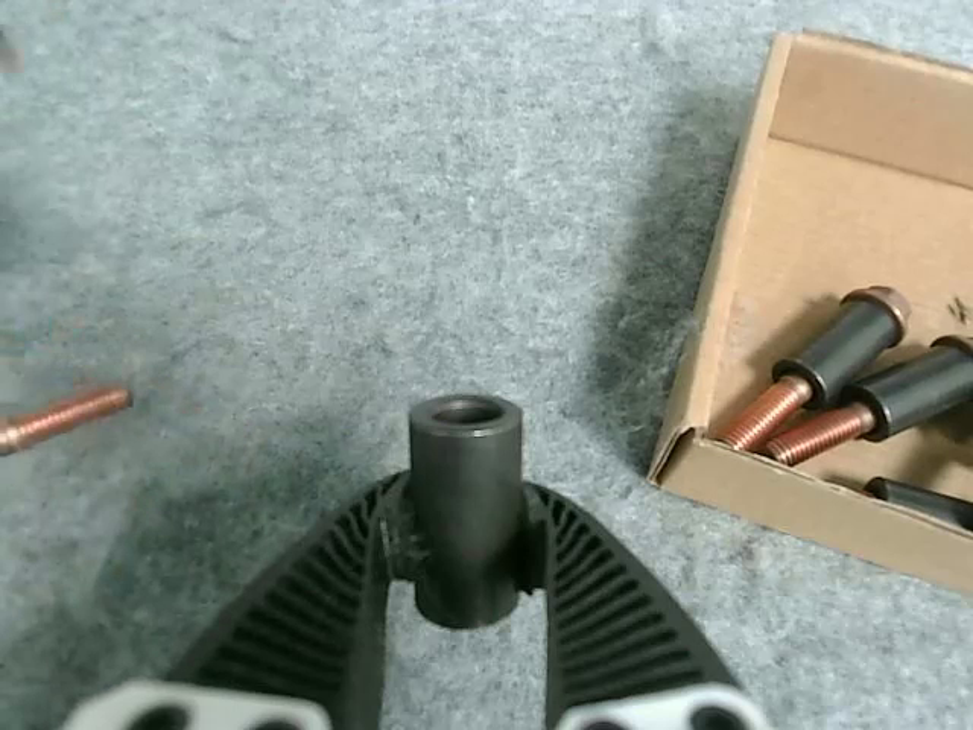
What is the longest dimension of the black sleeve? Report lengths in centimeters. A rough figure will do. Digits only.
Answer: 4
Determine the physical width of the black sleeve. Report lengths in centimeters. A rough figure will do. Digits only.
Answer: 2
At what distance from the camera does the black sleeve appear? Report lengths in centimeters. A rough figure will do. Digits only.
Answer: 11
